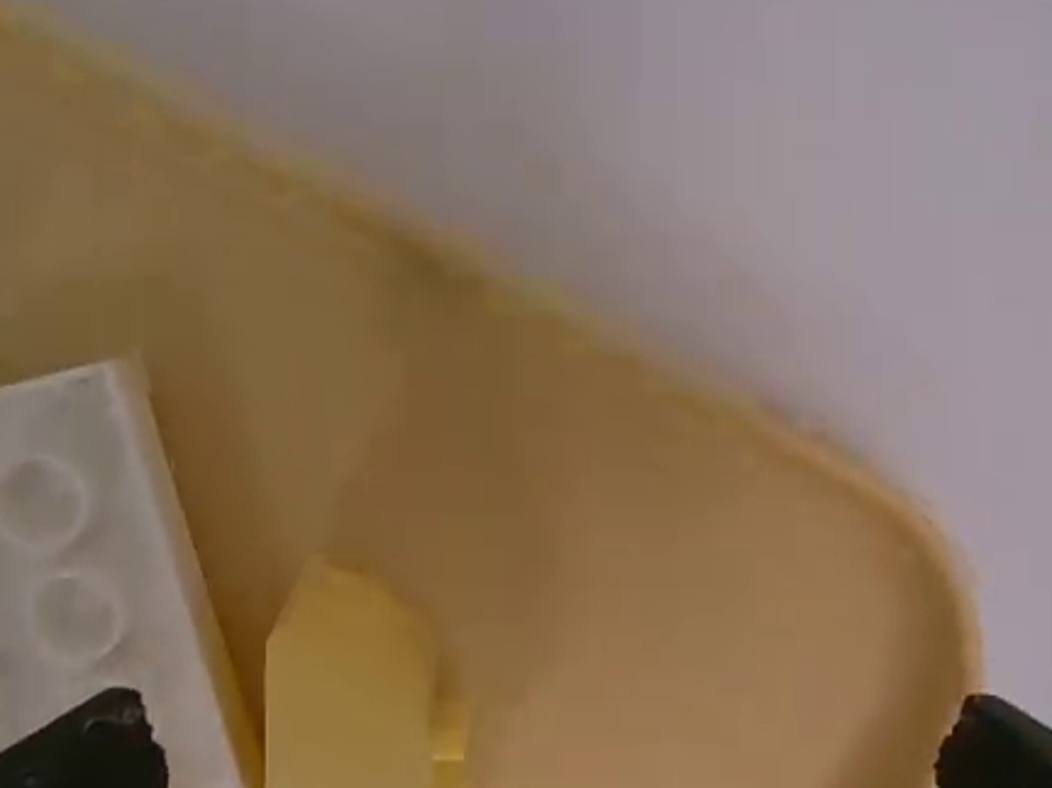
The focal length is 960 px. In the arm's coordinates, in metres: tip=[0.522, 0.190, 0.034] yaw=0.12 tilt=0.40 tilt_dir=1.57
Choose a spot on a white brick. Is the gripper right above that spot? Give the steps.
White brick: at (86, 616)
Where the gripper would land: (530, 611)
Offset right in the image: about -0.060 m
Offset up in the image: about 0.004 m
Image right, in the arm's axes = (cos(yaw), sin(yaw)) = (cos(0.12), sin(0.12)) = (0.993, 0.120)
Image up, in the arm's axes = (-sin(yaw), cos(yaw)) = (-0.120, 0.993)
Move = offset right * image right + offset up * image up = -0.060 * (0.993, 0.120) + 0.004 * (-0.120, 0.993) = (-0.060, -0.003) m
Target = tip + move = (0.522, 0.190) + (-0.060, -0.003) = (0.462, 0.187) m
Distance to move = sqrt((-0.060)^2 + (-0.003)^2) = 0.060 m
Lined up (within 0.02 m)? 0.060 >= 0.02, so no
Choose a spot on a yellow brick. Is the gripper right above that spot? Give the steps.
Yellow brick: at (347, 786)
Where the gripper would land: (530, 611)
Offset right in the image: about -0.024 m
Offset up in the image: about -0.012 m
Image right, in the arm's axes = (cos(yaw), sin(yaw)) = (cos(0.12), sin(0.12)) = (0.993, 0.120)
Image up, in the arm's axes = (-sin(yaw), cos(yaw)) = (-0.120, 0.993)
Move = offset right * image right + offset up * image up = -0.024 * (0.993, 0.120) + (-0.012) * (-0.120, 0.993) = (-0.022, -0.015) m
Target = tip + move = (0.522, 0.190) + (-0.022, -0.015) = (0.500, 0.175) m
Distance to move = sqrt((-0.022)^2 + (-0.015)^2) = 0.027 m
Lined up (within 0.02 m)? 0.027 >= 0.02, so no
